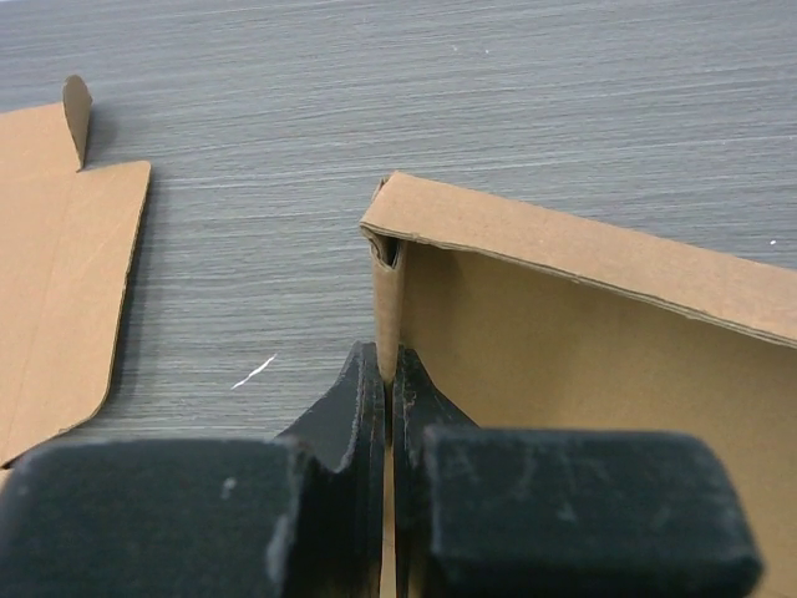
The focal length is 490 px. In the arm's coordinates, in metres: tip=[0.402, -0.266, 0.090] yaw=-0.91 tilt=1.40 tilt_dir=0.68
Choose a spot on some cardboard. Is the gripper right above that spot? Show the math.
Cardboard: at (67, 217)
Spot straight below the gripper: (388, 361)
Gap right in the image ≈ -0.196 m
Gap up in the image ≈ 0.124 m
Image right, in the arm's axes = (cos(yaw), sin(yaw)) = (cos(-0.91), sin(-0.91)) = (0.614, -0.790)
Image up, in the arm's axes = (-sin(yaw), cos(yaw)) = (0.790, 0.614)
Move = gap right · image right + gap up · image up = -0.196 · (0.614, -0.790) + 0.124 · (0.790, 0.614) = (-0.022, 0.231) m
Target = tip + move = (0.402, -0.266) + (-0.022, 0.231) = (0.380, -0.035) m
Length of the move = √((-0.022)² + 0.231²) = 0.232 m
Lined up (within 0.02 m)? 0.232 ≥ 0.02, so no
